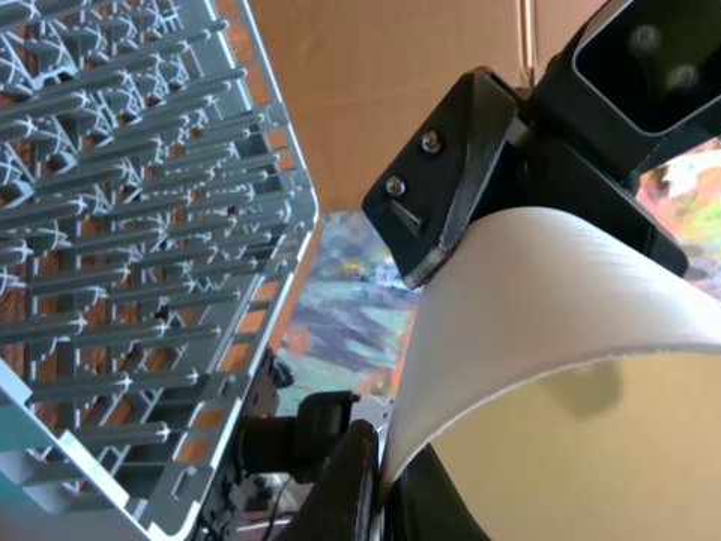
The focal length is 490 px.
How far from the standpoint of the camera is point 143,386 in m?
0.401

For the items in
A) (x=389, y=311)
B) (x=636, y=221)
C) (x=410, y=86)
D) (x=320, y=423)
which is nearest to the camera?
(x=636, y=221)

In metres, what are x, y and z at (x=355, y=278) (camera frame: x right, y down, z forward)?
(-0.011, 0.019, 1.115)

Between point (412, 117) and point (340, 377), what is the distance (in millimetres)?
671

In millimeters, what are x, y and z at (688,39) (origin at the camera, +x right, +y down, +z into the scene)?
(99, -70, 141)

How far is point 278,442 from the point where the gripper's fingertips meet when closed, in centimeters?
46.0

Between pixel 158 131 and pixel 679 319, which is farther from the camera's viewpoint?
pixel 158 131

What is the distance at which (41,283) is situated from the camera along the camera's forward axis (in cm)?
36.1

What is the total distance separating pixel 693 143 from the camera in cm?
15.8

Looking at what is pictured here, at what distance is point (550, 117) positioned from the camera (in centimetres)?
17.3

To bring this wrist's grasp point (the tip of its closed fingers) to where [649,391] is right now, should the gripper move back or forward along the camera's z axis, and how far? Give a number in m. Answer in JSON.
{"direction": "forward", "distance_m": 0.018}

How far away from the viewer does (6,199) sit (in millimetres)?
351

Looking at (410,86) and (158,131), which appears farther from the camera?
(410,86)

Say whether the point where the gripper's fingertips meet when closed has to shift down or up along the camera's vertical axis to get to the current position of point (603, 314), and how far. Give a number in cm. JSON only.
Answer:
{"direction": "up", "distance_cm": 2.7}

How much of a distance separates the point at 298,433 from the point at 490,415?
1.374ft

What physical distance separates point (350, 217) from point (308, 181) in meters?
0.351

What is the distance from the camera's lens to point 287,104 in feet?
2.828

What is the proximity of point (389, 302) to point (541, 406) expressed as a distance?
3.317 ft

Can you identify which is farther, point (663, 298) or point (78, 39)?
point (78, 39)

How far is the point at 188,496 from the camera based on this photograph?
1.185ft

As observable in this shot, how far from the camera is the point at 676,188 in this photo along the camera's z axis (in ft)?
2.878

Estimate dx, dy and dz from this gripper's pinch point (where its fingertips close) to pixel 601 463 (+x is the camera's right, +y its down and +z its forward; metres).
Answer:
(0.055, 0.013, 0.021)

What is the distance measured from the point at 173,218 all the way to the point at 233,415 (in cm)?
23.1

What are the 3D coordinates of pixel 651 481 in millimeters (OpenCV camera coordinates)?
(67, 48, 107)

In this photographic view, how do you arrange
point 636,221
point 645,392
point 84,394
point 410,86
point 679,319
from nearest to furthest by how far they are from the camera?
point 679,319 < point 645,392 < point 636,221 < point 84,394 < point 410,86

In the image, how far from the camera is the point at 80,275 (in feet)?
1.232

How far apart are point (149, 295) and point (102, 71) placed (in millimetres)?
198
